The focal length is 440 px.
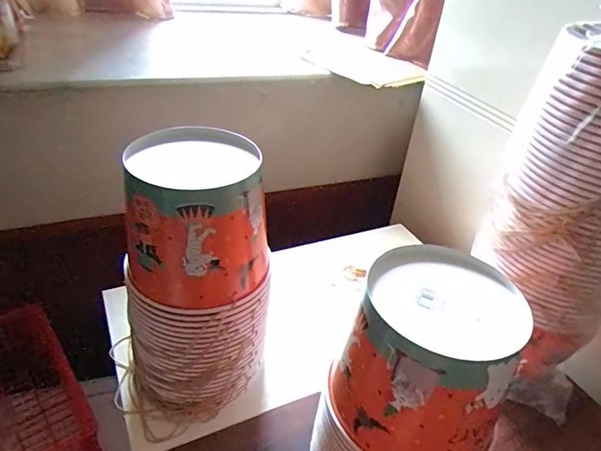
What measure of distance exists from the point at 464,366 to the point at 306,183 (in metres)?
0.84

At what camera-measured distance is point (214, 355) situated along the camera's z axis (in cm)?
48.3

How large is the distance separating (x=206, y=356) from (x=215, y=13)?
103.9cm

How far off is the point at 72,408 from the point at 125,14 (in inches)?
33.51

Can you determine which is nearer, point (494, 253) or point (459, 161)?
point (494, 253)

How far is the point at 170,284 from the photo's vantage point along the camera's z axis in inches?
16.92

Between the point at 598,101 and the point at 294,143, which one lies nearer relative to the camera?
the point at 598,101

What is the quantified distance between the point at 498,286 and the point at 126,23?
0.97 m

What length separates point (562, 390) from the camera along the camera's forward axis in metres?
0.58

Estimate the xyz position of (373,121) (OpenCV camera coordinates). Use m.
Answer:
(0.170, -0.241, 1.030)

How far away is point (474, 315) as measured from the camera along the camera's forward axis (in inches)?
13.96

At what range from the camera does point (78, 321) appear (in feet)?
3.13

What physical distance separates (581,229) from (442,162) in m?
0.62

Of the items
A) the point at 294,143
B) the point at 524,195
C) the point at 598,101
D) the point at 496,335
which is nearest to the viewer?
the point at 496,335

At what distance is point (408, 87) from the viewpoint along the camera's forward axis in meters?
0.96

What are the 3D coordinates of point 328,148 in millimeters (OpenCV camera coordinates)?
(65, -182, 1048)

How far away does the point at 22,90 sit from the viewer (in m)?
0.68

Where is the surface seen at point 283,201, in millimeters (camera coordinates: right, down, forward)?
(-40, -57, 1030)

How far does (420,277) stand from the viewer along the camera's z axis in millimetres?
388

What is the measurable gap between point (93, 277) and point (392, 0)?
1004 mm

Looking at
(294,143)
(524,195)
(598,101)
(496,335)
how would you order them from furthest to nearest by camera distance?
(294,143) → (524,195) → (598,101) → (496,335)

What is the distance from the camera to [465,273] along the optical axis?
1.313ft

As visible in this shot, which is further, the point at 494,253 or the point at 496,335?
the point at 494,253
